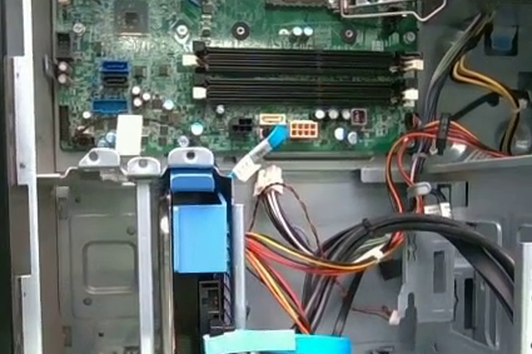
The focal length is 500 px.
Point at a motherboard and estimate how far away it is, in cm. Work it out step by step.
Position in the image: (203, 26)
Edges: (55, 33), (416, 33)
Size in the image = 416 - 55 = 361 px
Actual size ≈ 24.3 cm
Distance from the camera = focal length · actual size / size in the image = 500 · 24.3 / 361 = 33.7 cm
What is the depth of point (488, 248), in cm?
25.4
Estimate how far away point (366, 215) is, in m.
0.361
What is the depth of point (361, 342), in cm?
36.8
